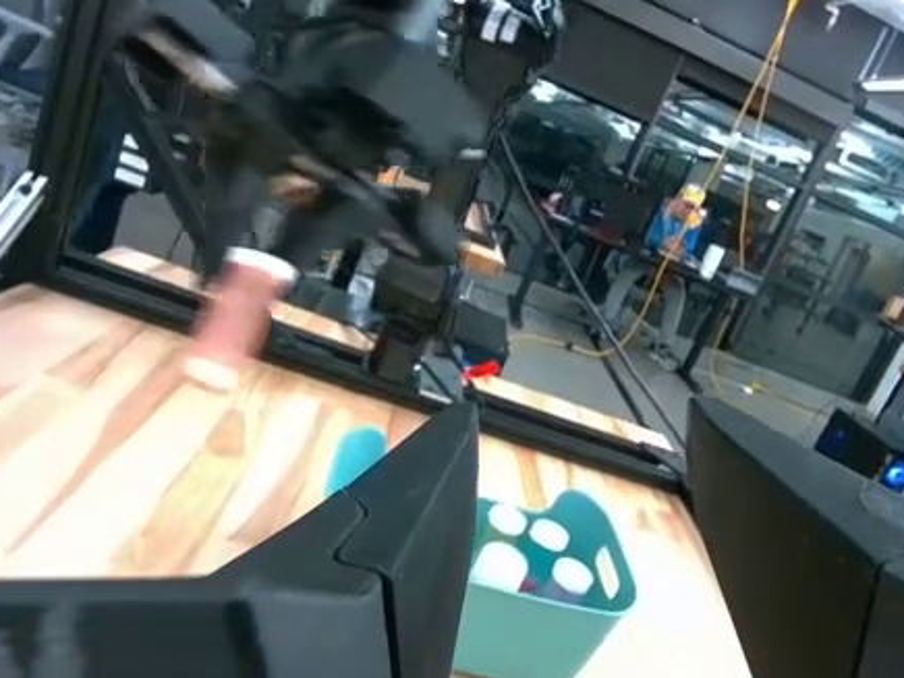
Q1. How far off are the gripper fingertips from the white cap at (548, 531)? Measure in metres. Roughly is fine. Just the number.
A1. 0.39

Q2. How far off are the gripper fingertips from the teal bin at (529, 635)? Measure in metres. Roughly is fine. Just the number.
A2. 0.32

